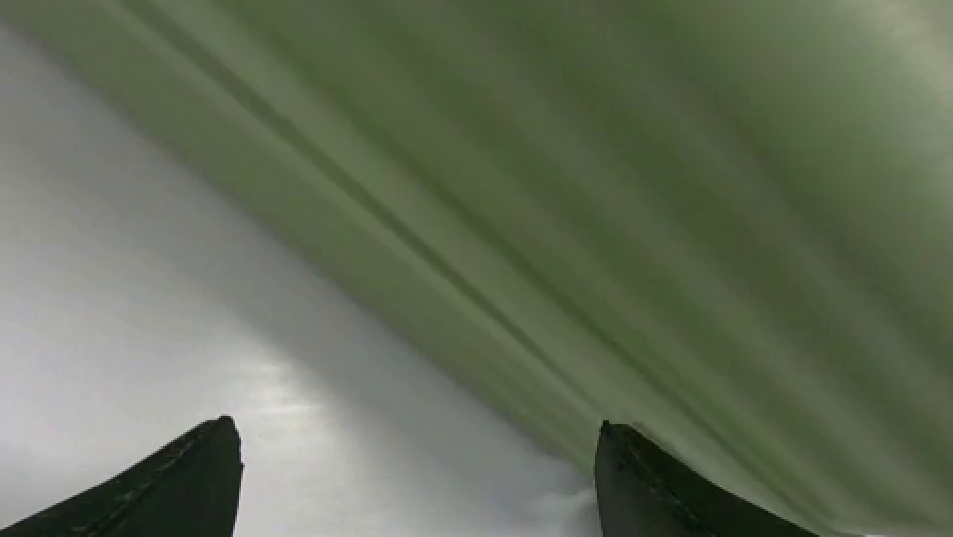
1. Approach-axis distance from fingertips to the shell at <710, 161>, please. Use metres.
0.041 metres along the approach axis.
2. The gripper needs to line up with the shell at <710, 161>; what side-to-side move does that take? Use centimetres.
Around 5.6 centimetres right.
